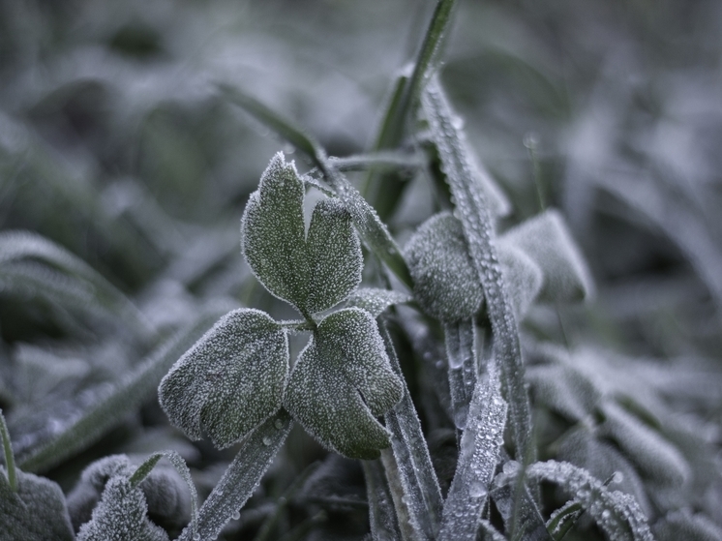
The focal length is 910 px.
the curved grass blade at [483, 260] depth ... 0.111 meters
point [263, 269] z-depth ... 0.104 meters
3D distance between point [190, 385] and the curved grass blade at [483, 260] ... 0.038 meters
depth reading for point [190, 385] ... 0.101 meters
